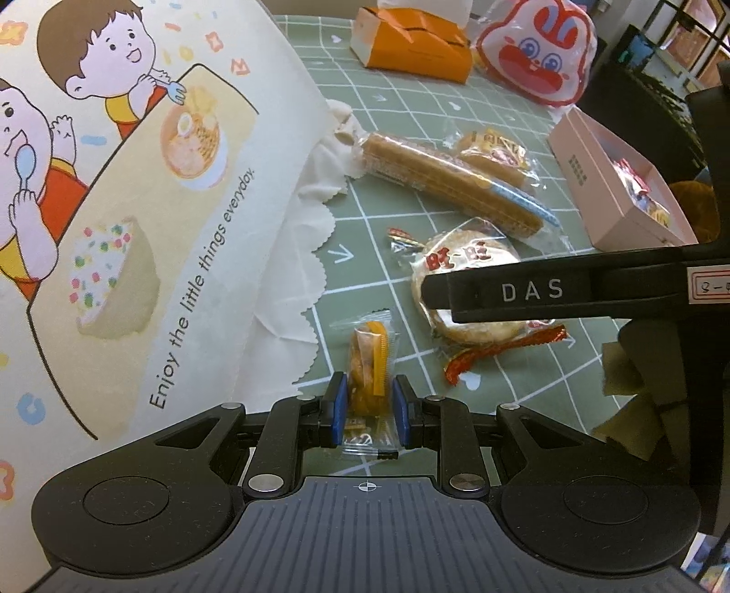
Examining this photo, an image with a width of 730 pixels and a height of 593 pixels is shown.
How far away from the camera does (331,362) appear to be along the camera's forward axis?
17.7 centimetres

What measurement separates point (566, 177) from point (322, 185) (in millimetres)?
309

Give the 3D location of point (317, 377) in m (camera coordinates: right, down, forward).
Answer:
(-0.024, 0.039, 0.170)

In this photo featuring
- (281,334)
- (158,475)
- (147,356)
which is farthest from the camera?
(281,334)

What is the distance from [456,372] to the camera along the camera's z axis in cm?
18.7

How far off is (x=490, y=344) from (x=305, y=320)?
0.11 meters

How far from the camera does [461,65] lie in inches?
14.74

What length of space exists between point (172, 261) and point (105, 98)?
6.8 cm

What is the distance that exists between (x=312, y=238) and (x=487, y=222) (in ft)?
0.44

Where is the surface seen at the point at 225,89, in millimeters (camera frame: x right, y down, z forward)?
(-68, -104, 133)

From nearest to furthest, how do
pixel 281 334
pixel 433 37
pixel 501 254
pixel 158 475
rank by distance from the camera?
pixel 158 475 < pixel 281 334 < pixel 501 254 < pixel 433 37

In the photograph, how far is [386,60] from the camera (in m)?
0.35

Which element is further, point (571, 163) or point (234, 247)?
point (571, 163)

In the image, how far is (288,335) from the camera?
177 millimetres

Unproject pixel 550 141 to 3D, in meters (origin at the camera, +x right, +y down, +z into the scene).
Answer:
(0.254, -0.221, 0.382)

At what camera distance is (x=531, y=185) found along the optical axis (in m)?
0.28

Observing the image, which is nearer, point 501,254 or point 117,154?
point 117,154

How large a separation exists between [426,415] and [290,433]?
0.151ft

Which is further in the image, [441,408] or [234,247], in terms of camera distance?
[234,247]

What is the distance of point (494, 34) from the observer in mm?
387

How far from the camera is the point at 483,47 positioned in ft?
1.34

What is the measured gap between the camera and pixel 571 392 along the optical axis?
0.664 feet

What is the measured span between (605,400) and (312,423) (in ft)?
0.76
